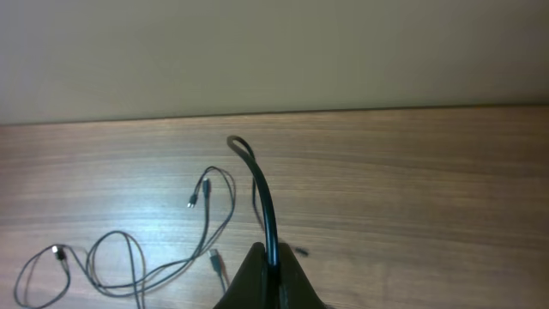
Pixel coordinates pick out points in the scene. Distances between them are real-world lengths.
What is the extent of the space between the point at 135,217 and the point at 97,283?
135 millimetres

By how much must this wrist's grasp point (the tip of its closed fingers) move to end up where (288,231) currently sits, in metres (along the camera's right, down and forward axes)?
(0.030, 0.103, 0.400)

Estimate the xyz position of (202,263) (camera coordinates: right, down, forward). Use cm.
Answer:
(-12.4, 19.8, 50.0)

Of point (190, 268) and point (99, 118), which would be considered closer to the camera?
point (190, 268)

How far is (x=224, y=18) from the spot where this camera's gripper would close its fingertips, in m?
0.383

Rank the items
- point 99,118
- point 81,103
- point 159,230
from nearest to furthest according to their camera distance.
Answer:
1. point 159,230
2. point 81,103
3. point 99,118

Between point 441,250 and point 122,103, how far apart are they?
685 millimetres

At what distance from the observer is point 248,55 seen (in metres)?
0.458

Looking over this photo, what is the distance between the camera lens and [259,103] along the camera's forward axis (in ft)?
1.906

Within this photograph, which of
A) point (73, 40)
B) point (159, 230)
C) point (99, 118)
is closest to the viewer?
point (73, 40)

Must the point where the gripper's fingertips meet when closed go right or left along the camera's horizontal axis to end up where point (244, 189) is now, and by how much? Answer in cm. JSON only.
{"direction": "left", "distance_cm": 5.4}

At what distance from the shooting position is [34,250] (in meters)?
0.576

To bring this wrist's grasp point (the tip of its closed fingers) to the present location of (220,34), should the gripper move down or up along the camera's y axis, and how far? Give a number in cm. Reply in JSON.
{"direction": "up", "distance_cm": 21.6}

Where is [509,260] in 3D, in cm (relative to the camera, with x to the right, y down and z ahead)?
(35.8, 16.1, 41.5)

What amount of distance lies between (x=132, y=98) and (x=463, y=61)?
62.5 centimetres

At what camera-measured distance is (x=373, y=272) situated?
17.44 inches

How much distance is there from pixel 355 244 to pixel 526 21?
393 mm

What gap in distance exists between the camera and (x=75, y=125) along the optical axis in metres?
0.698

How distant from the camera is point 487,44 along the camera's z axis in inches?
15.76

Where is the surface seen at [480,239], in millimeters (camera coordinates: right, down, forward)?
(329, 134, 433)

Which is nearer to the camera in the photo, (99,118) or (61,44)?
(61,44)

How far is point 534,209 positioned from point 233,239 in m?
0.495

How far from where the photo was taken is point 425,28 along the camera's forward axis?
38.6 cm

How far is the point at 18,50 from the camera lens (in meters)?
0.486

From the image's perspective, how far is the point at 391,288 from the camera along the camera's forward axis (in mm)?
429

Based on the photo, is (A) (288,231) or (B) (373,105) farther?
(B) (373,105)

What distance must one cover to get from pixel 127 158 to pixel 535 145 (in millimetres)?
795
